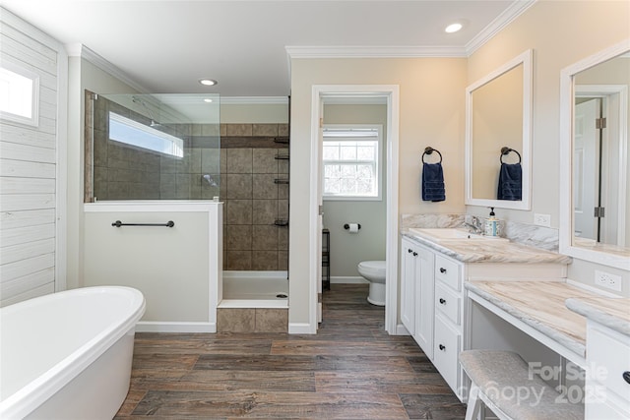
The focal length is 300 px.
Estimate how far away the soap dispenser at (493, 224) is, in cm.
213.7
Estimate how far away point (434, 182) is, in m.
2.543
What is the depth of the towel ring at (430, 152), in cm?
259.2
